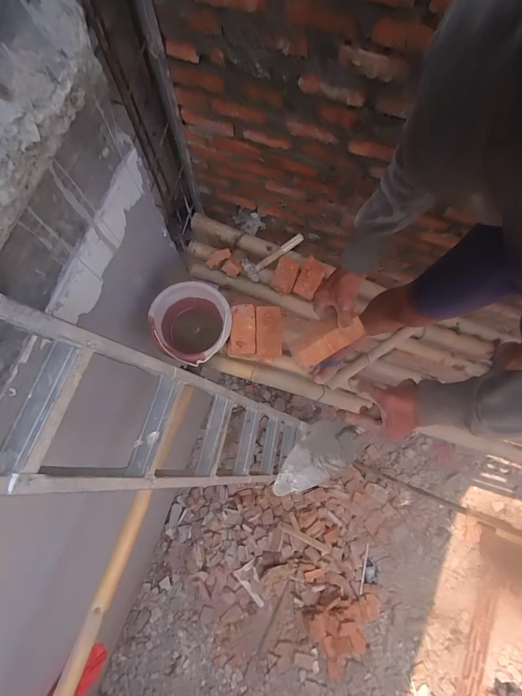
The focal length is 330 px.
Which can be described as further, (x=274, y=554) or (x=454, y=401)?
(x=274, y=554)

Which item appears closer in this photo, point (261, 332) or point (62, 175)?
point (62, 175)

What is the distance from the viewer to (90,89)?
1.924 feet

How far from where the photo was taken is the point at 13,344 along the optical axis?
2.069ft

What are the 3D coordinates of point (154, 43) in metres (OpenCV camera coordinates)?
(-0.242, -0.689, 0.738)

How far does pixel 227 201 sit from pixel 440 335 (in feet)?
2.992

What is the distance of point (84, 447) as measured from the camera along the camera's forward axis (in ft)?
4.031

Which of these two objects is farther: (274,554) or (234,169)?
(274,554)

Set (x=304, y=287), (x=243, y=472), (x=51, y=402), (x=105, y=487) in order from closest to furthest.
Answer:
(x=51, y=402) < (x=105, y=487) < (x=304, y=287) < (x=243, y=472)

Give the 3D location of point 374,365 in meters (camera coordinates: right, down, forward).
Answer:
(0.418, 0.064, 1.202)

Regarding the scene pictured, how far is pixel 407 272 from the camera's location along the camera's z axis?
1222 mm

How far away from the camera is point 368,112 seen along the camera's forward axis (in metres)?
0.746

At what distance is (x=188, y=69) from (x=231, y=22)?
0.597 feet

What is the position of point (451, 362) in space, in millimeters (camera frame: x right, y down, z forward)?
(664, 49, 1134)

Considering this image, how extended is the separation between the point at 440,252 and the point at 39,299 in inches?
44.31

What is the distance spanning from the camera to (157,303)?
975mm

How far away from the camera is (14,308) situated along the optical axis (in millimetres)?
496

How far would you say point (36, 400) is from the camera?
0.592m

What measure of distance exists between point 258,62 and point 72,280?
0.630 m

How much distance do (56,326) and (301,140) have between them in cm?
77.2

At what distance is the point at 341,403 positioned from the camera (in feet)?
3.741

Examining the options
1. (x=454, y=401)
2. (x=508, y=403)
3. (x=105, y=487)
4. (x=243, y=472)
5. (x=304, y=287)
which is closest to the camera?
(x=508, y=403)

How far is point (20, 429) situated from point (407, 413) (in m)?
0.651
